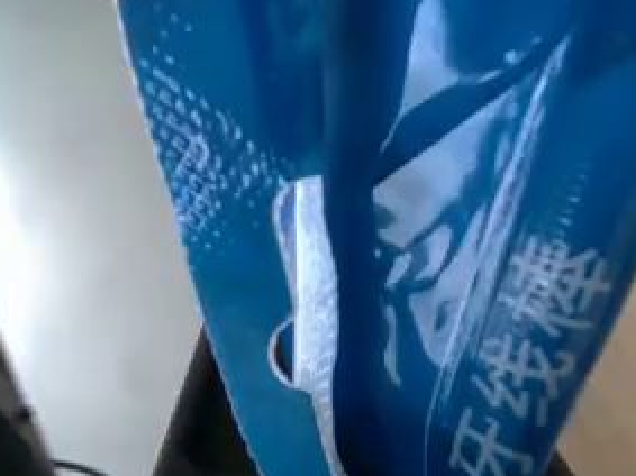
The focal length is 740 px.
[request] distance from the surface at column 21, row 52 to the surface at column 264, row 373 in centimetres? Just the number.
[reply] 217.9
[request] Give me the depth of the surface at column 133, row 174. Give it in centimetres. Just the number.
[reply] 166.9
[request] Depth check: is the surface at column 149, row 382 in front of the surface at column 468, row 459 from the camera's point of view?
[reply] no
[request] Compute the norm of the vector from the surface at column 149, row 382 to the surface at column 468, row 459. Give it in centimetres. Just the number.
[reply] 144.4
